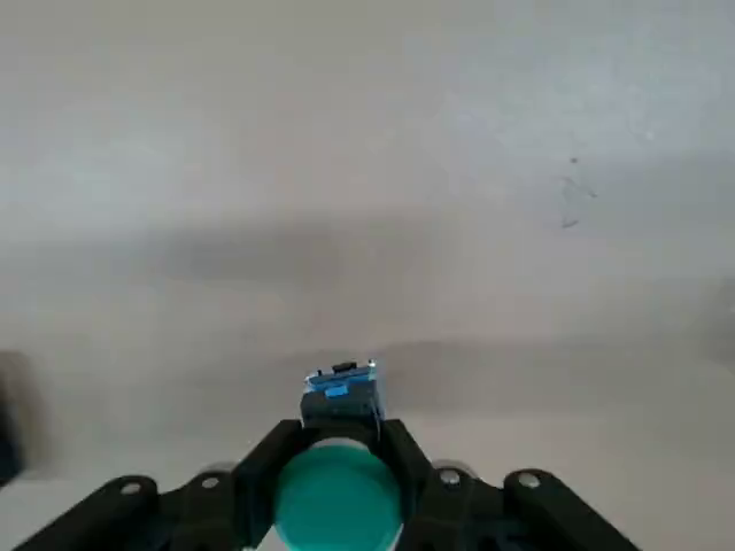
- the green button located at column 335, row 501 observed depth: 0.110 meters.
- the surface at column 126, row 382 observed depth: 0.244 meters.
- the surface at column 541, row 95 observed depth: 0.199 meters.
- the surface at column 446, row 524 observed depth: 0.083 meters.
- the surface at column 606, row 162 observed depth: 0.202 meters.
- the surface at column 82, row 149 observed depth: 0.219 meters.
